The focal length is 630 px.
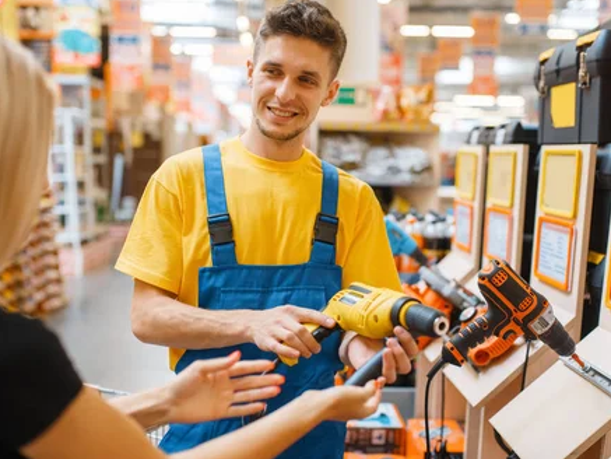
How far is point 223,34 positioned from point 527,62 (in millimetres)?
9720

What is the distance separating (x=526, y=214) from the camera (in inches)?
99.4

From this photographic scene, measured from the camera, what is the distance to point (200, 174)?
1.75 m

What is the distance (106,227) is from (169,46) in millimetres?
4653

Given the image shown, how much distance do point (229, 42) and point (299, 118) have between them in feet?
62.1

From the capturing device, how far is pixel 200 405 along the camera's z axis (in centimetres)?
128

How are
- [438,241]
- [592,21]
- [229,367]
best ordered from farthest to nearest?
[592,21] → [438,241] → [229,367]

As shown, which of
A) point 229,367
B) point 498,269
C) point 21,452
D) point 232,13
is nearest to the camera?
point 21,452

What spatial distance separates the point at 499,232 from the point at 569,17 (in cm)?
1330

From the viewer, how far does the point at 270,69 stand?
175 cm

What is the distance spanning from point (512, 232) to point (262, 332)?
4.32 feet

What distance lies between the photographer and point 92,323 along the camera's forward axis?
20.0 ft

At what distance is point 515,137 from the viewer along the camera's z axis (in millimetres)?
2677

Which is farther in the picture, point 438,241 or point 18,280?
point 18,280

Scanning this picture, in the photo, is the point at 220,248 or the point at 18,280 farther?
the point at 18,280

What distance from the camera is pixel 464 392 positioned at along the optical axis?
2.14 meters

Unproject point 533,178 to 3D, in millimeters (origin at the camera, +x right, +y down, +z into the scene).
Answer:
(899, -201, 2504)

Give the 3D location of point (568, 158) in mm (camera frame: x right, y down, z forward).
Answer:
(832, -223, 2010)

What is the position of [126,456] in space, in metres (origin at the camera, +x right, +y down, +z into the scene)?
(-0.25, 0.32, 0.89)

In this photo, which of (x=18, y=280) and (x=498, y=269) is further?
(x=18, y=280)

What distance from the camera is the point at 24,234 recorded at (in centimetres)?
91

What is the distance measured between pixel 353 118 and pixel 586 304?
274 centimetres

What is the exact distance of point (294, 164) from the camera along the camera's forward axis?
182 cm
